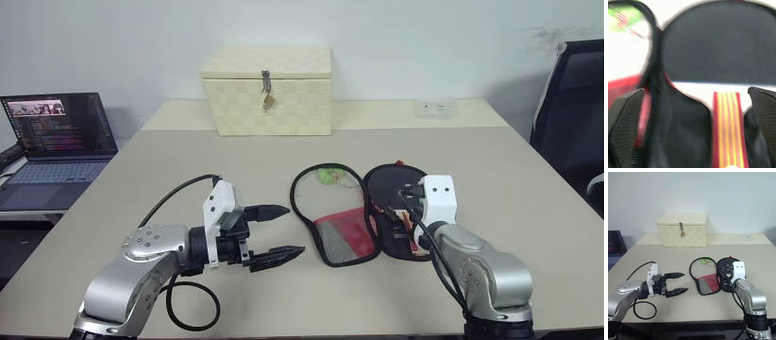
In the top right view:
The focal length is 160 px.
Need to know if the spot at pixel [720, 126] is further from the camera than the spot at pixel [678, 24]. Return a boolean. False
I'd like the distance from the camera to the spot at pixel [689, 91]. Maybe 0.17 meters.
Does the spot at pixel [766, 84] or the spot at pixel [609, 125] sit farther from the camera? The spot at pixel [766, 84].
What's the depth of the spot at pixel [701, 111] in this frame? Looks like 0.16 meters.
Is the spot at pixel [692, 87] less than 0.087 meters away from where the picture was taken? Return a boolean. False
